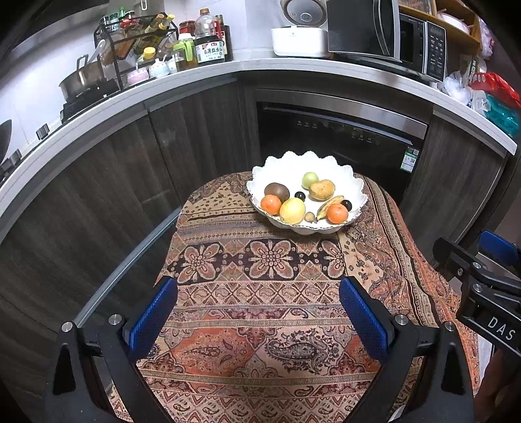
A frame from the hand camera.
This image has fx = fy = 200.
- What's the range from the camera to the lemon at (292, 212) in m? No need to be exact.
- Approximately 0.42 m
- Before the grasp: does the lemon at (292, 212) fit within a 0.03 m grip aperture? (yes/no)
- No
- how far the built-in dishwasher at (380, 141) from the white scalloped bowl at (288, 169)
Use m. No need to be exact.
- Approximately 0.32 m
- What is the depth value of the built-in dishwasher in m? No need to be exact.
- Approximately 0.50 m
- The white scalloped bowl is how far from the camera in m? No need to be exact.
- Approximately 0.54 m
